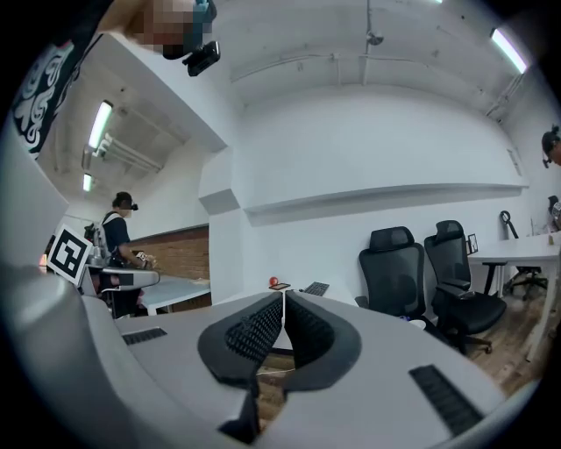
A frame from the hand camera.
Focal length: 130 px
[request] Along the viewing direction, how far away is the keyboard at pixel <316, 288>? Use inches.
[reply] about 36.4 inches
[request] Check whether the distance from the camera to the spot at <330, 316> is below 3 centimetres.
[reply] no
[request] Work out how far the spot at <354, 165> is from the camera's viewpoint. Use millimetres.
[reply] about 1077 millimetres
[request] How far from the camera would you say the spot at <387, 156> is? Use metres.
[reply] about 0.999 metres
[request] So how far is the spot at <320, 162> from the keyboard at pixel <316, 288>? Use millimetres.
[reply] about 1107 millimetres
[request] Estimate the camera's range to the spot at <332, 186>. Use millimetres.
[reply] about 1099 millimetres
